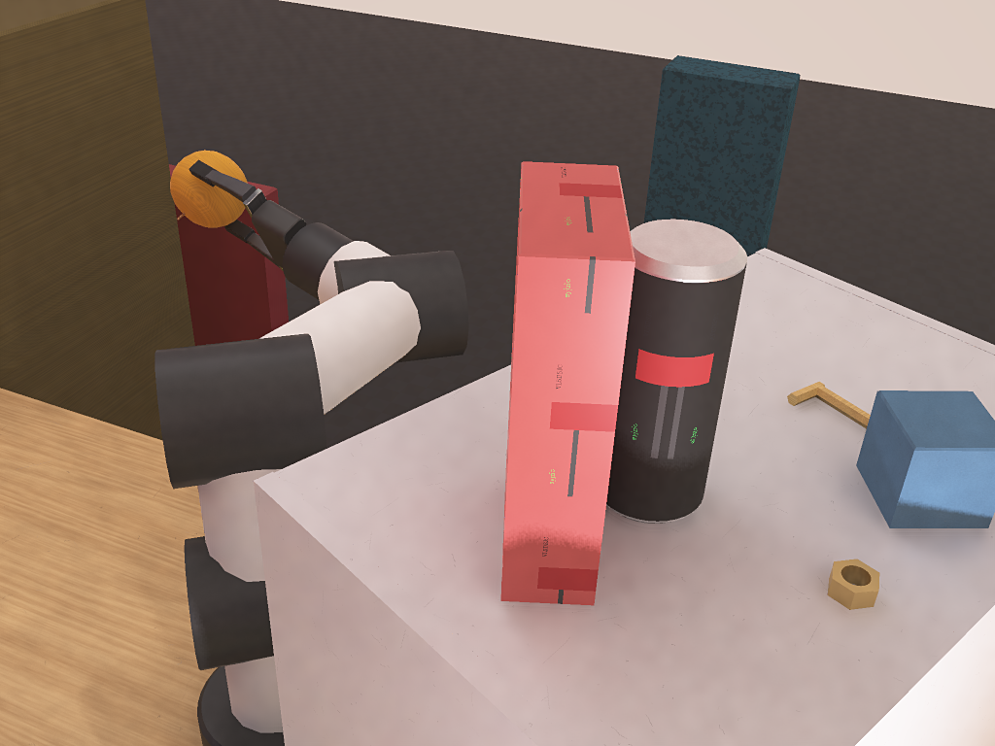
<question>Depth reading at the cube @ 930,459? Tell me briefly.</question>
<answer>Depth: 18.2 inches.</answer>
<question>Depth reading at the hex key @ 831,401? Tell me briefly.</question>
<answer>Depth: 22.3 inches.</answer>
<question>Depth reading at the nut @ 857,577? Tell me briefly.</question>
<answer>Depth: 17.7 inches.</answer>
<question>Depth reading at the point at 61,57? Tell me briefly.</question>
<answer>Depth: 54.3 inches.</answer>
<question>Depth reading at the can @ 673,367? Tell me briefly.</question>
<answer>Depth: 16.9 inches.</answer>
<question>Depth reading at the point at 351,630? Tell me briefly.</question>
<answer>Depth: 18.5 inches.</answer>
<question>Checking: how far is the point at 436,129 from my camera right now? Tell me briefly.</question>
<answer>Maybe 158.2 inches.</answer>
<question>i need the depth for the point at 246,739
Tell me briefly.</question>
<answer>The depth is 33.3 inches.</answer>
